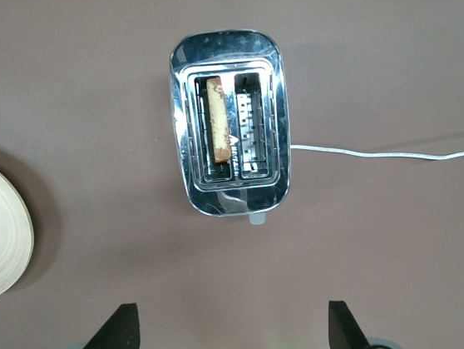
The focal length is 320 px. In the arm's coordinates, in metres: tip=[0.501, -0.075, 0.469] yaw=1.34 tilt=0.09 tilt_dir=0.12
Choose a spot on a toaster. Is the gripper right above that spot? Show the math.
Toaster: pixel (229, 193)
Where the gripper would land: (239, 192)
Gap right in the image: about -0.013 m
Gap up in the image: about -0.001 m
Image right, in the arm's axes = (cos(yaw), sin(yaw)) = (cos(1.34), sin(1.34)) = (0.229, 0.973)
Image up, in the arm's axes = (-sin(yaw), cos(yaw)) = (-0.973, 0.229)
Move = gap right * image right + gap up * image up = -0.013 * (0.229, 0.973) + (-0.001) * (-0.973, 0.229) = (-0.002, -0.013) m
Target = tip + move = (0.501, -0.075) + (-0.002, -0.013) = (0.499, -0.088) m
Distance to move = sqrt((-0.002)^2 + (-0.013)^2) = 0.013 m
Lined up (within 0.02 m)? 0.013 < 0.02, so yes
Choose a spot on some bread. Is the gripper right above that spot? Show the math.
Bread: pixel (219, 120)
Where the gripper would land: (239, 192)
Gap right in the image: about -0.024 m
Gap up in the image: about 0.099 m
Image right, in the arm's axes = (cos(yaw), sin(yaw)) = (cos(1.34), sin(1.34)) = (0.229, 0.973)
Image up, in the arm's axes = (-sin(yaw), cos(yaw)) = (-0.973, 0.229)
Move = gap right * image right + gap up * image up = -0.024 * (0.229, 0.973) + 0.099 * (-0.973, 0.229) = (-0.102, -0.001) m
Target = tip + move = (0.501, -0.075) + (-0.102, -0.001) = (0.399, -0.076) m
Distance to move = sqrt((-0.102)^2 + (-0.001)^2) = 0.102 m
Lined up (within 0.02 m)? 0.102 >= 0.02, so no
